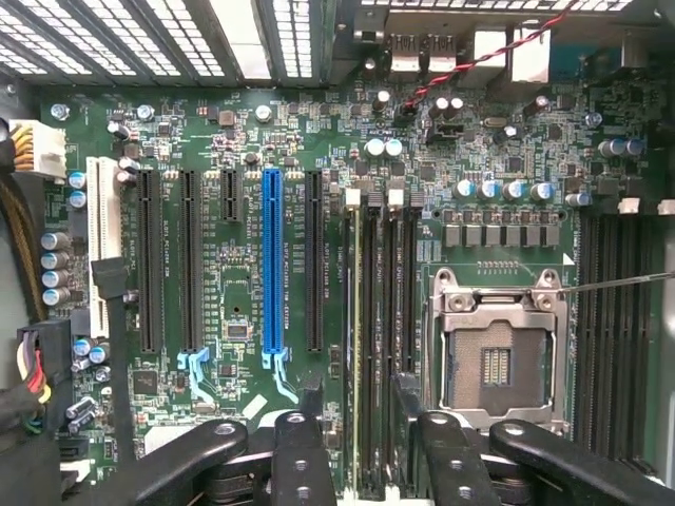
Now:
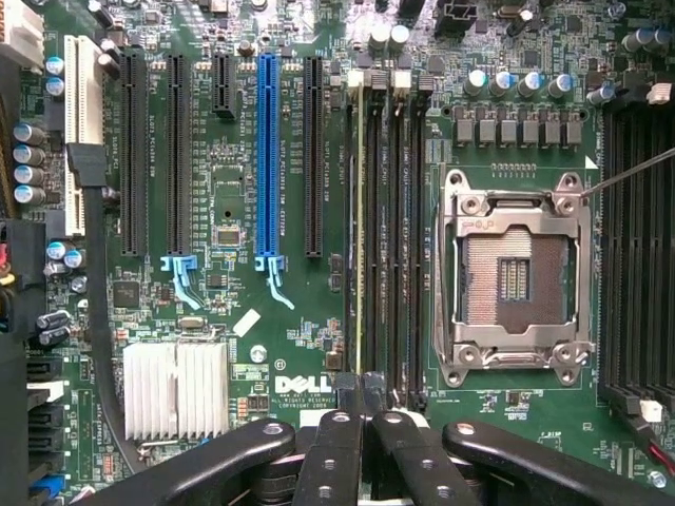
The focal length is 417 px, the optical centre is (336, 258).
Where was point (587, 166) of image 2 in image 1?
[565, 262]
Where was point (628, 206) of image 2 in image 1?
[601, 298]
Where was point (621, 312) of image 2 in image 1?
[593, 394]
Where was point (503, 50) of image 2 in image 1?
[489, 156]
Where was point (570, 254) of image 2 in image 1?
[547, 344]
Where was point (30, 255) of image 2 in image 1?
[58, 354]
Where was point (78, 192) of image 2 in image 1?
[101, 300]
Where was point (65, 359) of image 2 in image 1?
[91, 441]
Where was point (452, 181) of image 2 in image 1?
[441, 278]
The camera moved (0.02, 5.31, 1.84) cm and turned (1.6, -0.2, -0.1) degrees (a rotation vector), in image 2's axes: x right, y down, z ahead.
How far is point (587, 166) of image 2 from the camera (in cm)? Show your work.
Same point in image 1: (565, 262)
Lens distortion: small
Corrected for the turn = (565, 262) rotated by (-1.6, 0.2, 0.1) degrees = (567, 274)
Parallax in y = 274 - 166 = 108 px
Pixels from centre = 274 - 258 = 16 px
Depth = (focal length · move down - pixels from centre · move ahead) / parallax = (417 · 5.31 - 16 · 1.84) / 108 = (2214.27 - 29.44) / 108 = 2184.83 / 108 = 20.2 cm
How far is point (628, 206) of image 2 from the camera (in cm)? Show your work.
Same point in image 1: (601, 298)
Lens distortion: small
Corrected for the turn = (601, 298) rotated by (-1.6, 0.2, 0.1) degrees = (604, 310)
Parallax in y = 310 - 206 = 104 px
Pixels from centre = 310 - 258 = 52 px
Depth = (focal length · move down - pixels from centre · move ahead) / parallax = (417 · 5.31 - 52 · 1.84) / 104 = (2214.27 - 95.68) / 104 = 2118.59 / 104 = 20.4 cm
